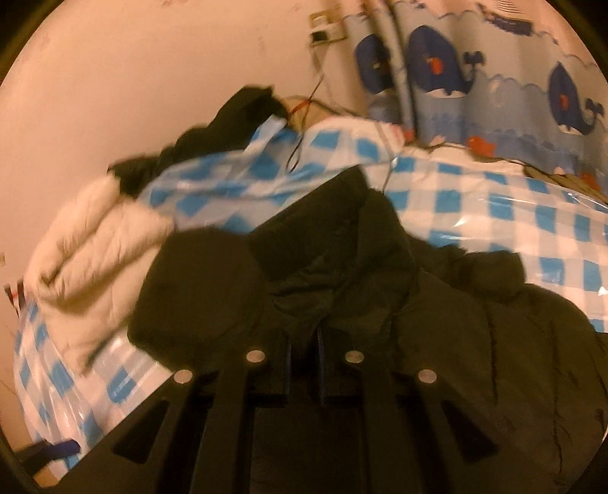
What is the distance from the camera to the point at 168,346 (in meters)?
0.25

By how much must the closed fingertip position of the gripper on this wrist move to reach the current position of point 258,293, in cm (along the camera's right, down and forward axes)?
(-5.8, 1.3, 15.3)

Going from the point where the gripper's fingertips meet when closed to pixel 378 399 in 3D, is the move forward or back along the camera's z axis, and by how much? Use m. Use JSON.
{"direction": "back", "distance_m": 0.071}

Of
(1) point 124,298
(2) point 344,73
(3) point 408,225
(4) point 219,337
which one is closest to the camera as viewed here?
(4) point 219,337

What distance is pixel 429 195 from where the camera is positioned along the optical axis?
41.3 centimetres

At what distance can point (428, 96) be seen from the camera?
1.627ft

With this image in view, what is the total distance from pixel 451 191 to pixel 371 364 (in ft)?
1.48

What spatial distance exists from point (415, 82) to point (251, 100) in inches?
18.38

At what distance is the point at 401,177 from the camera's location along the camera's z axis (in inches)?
18.74

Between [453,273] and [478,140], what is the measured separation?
52.7 cm

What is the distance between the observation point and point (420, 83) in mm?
475

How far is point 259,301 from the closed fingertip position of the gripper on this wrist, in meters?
0.16

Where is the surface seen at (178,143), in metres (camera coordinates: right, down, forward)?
(-0.309, -0.270, 0.465)

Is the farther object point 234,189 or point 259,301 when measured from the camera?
point 234,189

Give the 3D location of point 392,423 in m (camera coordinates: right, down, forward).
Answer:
(0.024, 0.047, 0.048)

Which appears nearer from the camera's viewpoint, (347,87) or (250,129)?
(250,129)

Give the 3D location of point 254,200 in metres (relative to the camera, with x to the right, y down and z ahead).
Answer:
(-0.096, -0.100, 0.426)

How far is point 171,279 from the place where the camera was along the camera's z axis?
278 millimetres

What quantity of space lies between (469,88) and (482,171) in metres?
0.30

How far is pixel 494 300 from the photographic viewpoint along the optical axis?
23.1cm

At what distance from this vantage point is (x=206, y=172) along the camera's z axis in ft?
1.34

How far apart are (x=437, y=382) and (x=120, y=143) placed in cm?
78.6

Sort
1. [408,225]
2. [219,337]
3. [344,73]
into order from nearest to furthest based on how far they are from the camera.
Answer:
[219,337], [408,225], [344,73]

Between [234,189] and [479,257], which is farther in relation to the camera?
[234,189]

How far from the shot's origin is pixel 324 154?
45.4cm

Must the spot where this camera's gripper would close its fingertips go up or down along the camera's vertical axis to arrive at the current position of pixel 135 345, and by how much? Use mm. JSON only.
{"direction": "down", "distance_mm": 84}

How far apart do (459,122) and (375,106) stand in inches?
11.51
